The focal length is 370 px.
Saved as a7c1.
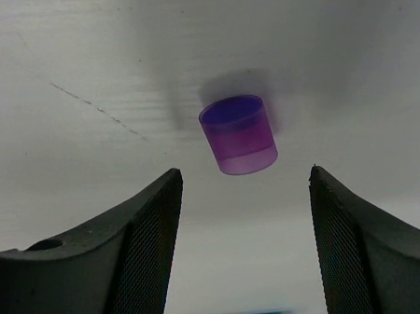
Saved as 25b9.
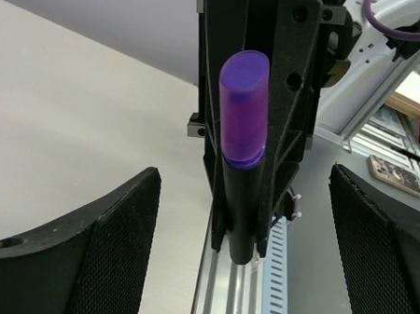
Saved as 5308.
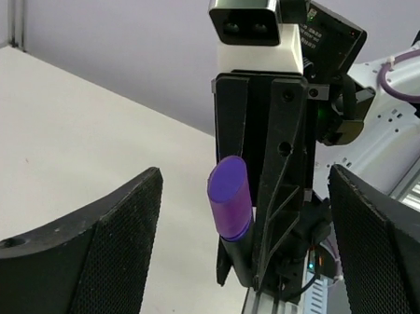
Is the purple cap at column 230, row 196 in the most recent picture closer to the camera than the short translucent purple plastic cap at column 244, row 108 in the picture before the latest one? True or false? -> false
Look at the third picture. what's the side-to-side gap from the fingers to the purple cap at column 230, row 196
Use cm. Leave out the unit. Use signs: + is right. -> -0.6
